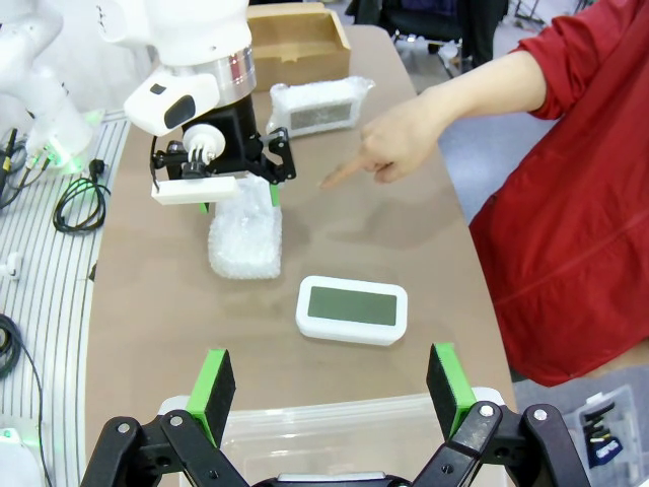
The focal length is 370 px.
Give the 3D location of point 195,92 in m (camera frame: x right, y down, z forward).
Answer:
(-0.110, -0.135, 0.281)

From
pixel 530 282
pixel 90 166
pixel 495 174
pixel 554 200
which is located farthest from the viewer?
pixel 495 174

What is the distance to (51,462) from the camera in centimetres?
46.5

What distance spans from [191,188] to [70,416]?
0.547 metres

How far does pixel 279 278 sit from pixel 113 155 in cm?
60.7

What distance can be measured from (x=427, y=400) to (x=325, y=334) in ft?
0.486

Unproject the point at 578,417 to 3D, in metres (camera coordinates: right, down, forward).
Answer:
(1.013, 0.663, 1.125)

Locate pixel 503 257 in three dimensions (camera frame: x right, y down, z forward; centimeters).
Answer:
(29.6, 0.9, 56.8)

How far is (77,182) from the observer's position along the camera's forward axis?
704 mm

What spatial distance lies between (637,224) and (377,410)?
378mm

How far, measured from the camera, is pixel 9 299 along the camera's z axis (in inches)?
24.02

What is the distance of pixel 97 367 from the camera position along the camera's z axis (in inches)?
17.18

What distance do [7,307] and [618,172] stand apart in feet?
3.712

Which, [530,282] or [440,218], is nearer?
[530,282]

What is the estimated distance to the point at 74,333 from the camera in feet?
1.933

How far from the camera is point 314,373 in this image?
17.83 inches

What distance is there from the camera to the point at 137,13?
9.55 inches

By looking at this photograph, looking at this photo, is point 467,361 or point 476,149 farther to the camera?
point 476,149

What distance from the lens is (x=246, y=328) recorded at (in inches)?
18.85

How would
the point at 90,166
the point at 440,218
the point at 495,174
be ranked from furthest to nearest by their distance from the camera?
1. the point at 495,174
2. the point at 90,166
3. the point at 440,218

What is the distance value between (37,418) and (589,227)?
97.2cm

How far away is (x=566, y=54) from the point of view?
379 millimetres

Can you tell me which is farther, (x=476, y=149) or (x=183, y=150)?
(x=476, y=149)
